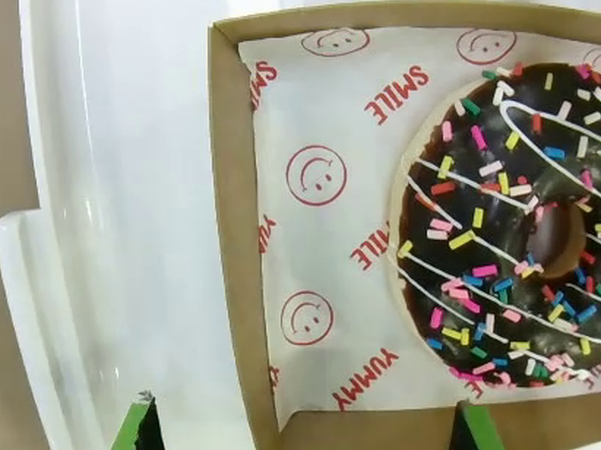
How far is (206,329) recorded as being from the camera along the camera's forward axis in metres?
0.165

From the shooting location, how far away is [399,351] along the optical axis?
169 mm

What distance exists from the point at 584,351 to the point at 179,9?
6.03 inches

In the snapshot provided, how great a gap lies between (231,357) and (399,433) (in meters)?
0.061

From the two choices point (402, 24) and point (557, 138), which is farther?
point (402, 24)

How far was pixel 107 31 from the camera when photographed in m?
0.145

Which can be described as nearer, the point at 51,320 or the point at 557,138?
the point at 557,138

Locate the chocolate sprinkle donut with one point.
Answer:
[541,225]

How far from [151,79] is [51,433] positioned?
0.116 metres

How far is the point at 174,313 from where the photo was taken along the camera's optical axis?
0.537ft

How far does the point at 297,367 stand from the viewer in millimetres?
168

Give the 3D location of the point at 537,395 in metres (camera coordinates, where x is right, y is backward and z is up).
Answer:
(0.084, -0.168, -0.059)

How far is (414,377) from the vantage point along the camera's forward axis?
6.73 inches

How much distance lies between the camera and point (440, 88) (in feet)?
0.502

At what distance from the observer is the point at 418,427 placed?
165mm

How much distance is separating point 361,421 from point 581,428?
0.077 m

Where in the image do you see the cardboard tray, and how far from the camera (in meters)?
(249, 240), 0.148 meters

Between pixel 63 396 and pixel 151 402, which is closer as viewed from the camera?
pixel 151 402

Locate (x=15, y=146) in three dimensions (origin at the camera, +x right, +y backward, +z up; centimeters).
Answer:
(-9.3, -15.6, 2.7)
